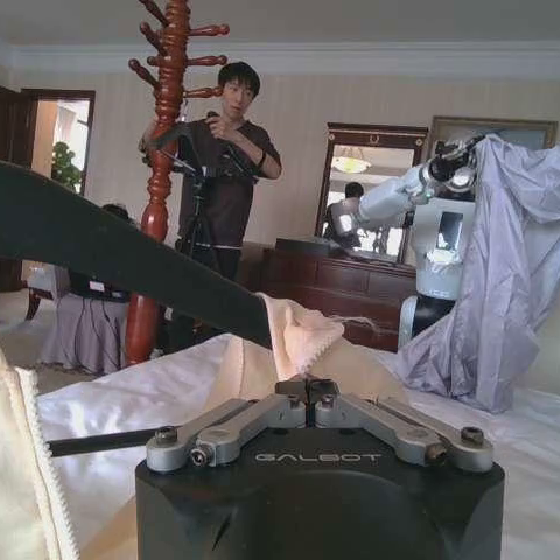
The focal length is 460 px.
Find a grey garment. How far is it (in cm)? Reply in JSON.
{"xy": [538, 197], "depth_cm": 94.2}
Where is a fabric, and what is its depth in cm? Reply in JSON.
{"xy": [230, 193], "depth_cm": 224.1}
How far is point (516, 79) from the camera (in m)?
3.147
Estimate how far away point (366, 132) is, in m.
3.427
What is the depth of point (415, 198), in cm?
127.6
